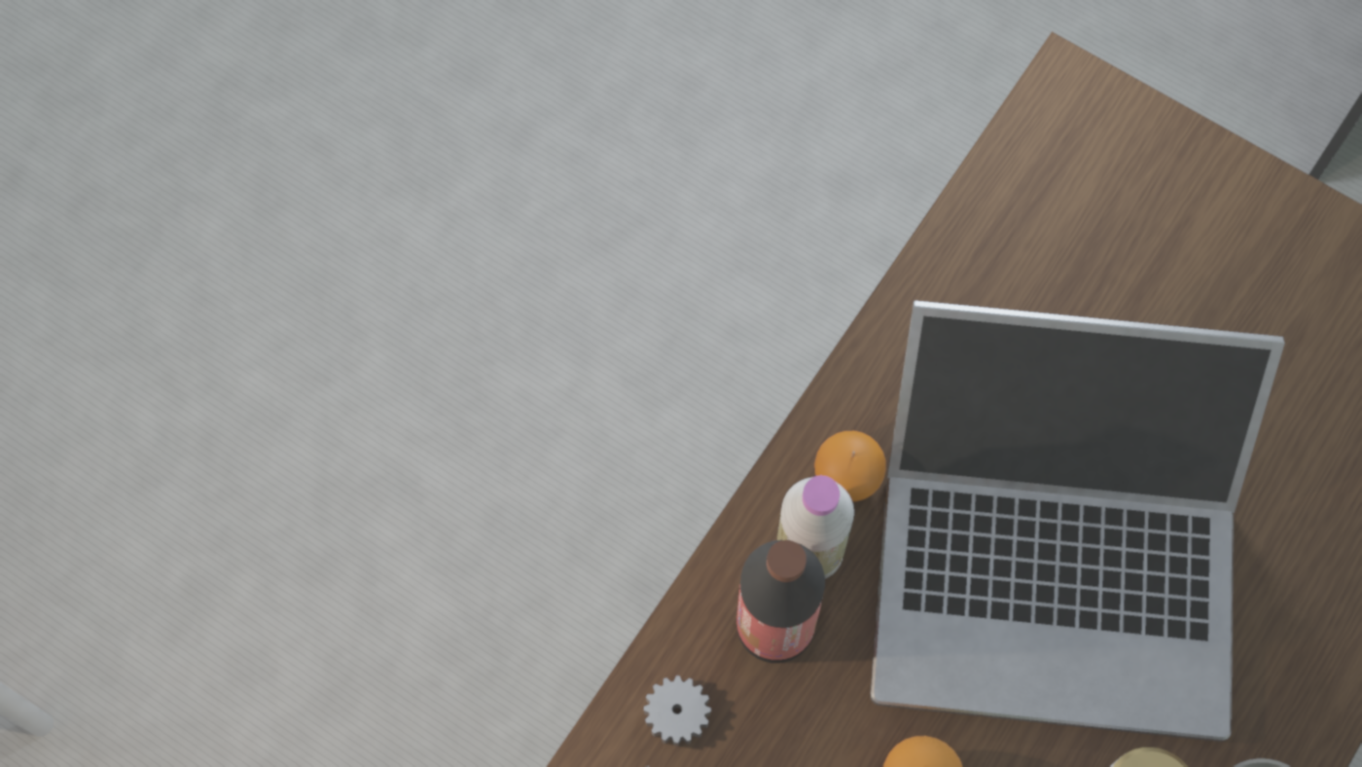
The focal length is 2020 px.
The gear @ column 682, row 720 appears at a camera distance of 170cm.
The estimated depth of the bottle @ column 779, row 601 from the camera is 158cm.
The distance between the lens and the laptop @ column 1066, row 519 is 177cm.
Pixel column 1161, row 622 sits 174cm from the camera.
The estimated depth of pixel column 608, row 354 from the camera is 253cm.
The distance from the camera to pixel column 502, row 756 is 235cm.
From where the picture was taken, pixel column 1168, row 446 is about 173cm away.
